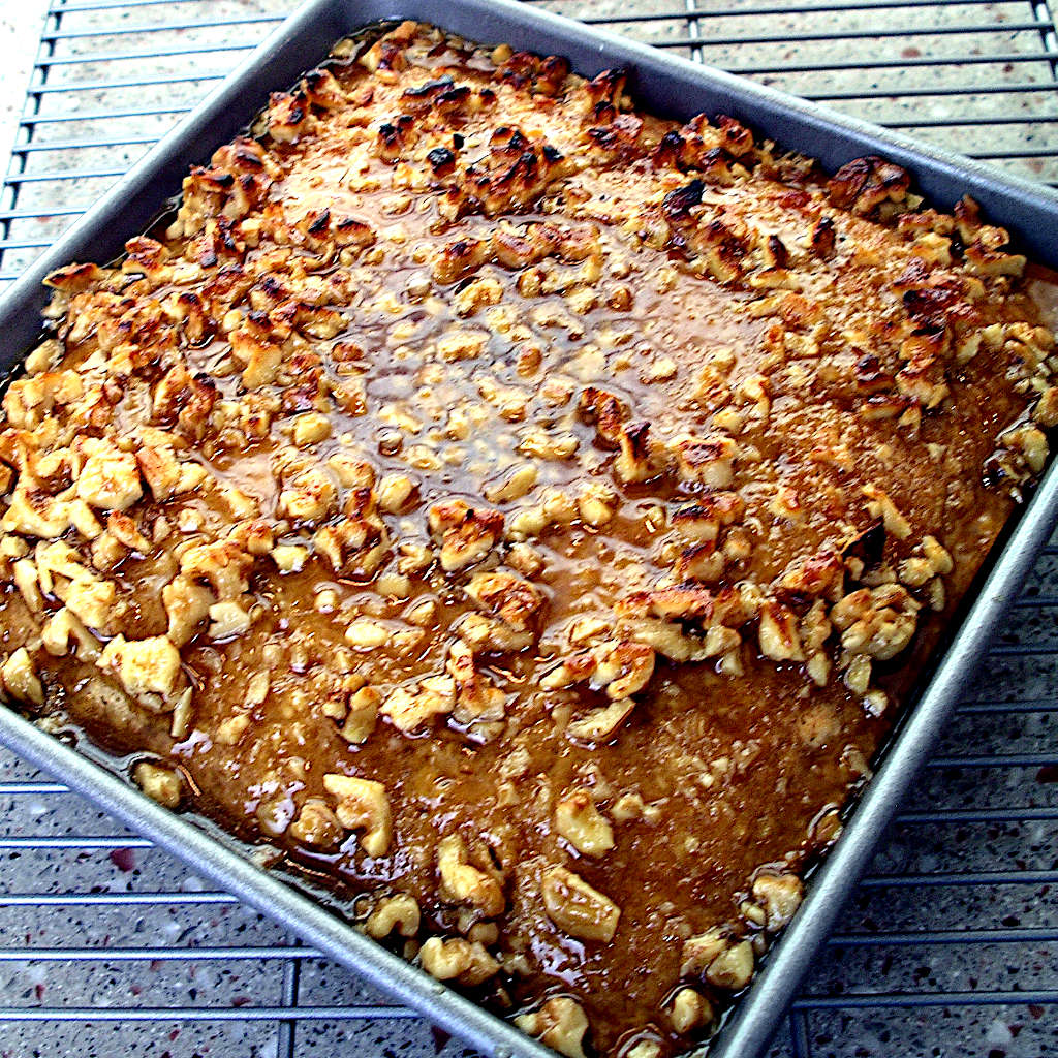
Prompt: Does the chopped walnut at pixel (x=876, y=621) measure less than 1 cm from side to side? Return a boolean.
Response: False

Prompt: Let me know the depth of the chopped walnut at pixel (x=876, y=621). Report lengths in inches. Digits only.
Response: 17.8

